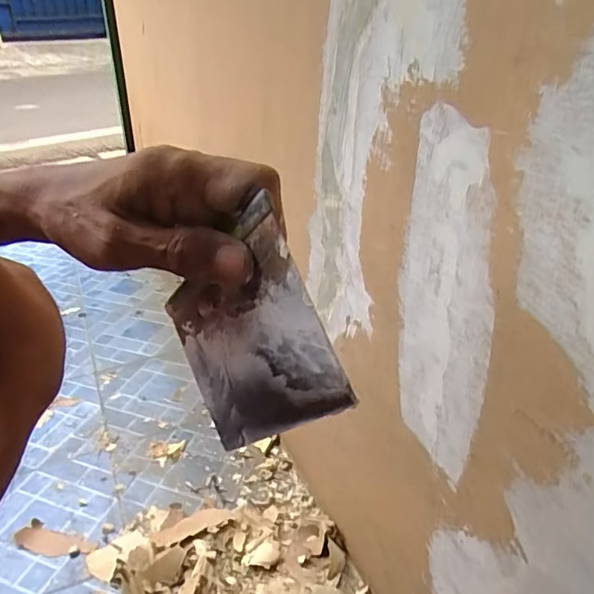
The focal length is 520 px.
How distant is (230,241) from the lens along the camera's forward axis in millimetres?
220

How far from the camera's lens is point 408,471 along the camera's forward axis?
445 mm

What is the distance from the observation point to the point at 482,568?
37.5 centimetres

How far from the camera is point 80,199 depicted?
9.12 inches

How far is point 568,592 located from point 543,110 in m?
0.267

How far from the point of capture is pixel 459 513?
0.386m

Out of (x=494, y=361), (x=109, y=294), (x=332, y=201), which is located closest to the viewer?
(x=494, y=361)

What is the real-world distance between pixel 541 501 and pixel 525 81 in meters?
0.233

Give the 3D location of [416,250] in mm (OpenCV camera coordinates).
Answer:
(84, -33, 367)

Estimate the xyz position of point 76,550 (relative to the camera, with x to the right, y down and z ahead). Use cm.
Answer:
(-26.1, 30.1, 62.3)

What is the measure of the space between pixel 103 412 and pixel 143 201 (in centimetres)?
70.9

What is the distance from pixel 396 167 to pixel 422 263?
0.069 meters

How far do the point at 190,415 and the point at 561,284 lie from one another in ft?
2.227

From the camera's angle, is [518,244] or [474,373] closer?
[518,244]

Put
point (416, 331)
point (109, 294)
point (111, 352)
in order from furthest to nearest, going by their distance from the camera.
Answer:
point (109, 294) > point (111, 352) > point (416, 331)

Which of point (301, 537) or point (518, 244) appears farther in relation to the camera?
point (301, 537)

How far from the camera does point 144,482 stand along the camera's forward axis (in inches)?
28.12

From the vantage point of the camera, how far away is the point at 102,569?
603 mm

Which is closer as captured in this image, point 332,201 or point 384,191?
point 384,191

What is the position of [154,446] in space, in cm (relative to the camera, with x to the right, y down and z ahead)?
(-21.0, 22.0, 77.3)

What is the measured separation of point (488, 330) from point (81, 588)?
54.0 centimetres

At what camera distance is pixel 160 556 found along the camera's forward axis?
1.956 ft

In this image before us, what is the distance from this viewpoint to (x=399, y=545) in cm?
49.5
